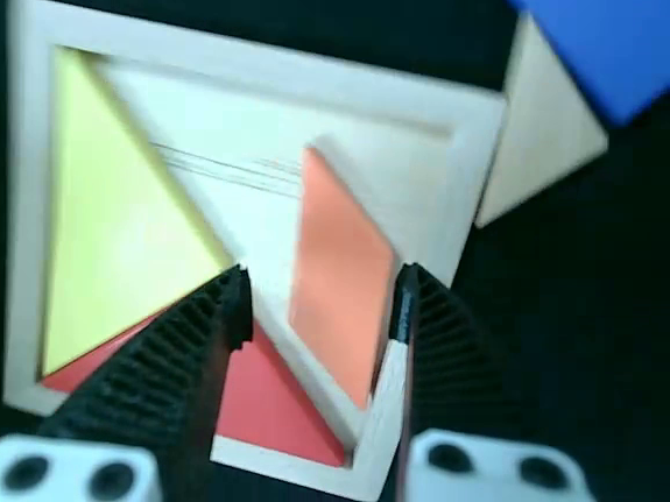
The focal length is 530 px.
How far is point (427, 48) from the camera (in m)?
0.131
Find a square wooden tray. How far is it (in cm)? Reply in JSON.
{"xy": [262, 64], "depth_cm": 13.4}
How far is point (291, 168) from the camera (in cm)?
14.1
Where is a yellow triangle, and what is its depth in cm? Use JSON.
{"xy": [118, 230], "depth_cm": 15.4}
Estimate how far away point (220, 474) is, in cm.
17.6
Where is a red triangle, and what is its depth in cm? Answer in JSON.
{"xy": [269, 398], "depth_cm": 15.8}
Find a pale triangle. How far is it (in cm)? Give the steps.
Position in the image: (543, 136)
Edge pixels: (505, 120), (607, 142)
Size in pixels = sqrt((607 - 505)**2 + (142 - 120)**2) = 104 px
Actual size ~ 2.4 cm
Distance from the camera = focal length * actual size / size in pixels = 530 * 2.4 / 104 = 12.2 cm
